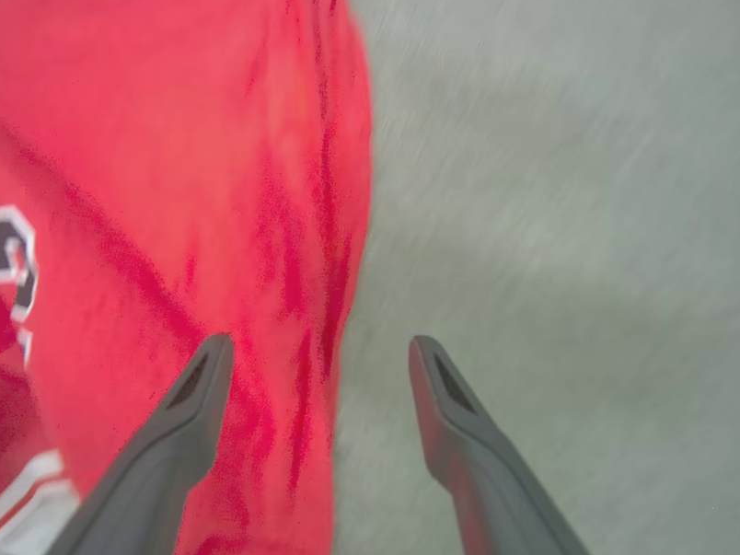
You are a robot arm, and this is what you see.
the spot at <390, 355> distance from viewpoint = 0.19 m.
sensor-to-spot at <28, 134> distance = 0.20 m.
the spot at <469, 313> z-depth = 0.20 m.
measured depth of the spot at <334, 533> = 0.18 m.
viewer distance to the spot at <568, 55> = 0.22 m.
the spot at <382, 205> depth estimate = 0.20 m.
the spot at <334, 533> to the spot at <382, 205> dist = 0.14 m.
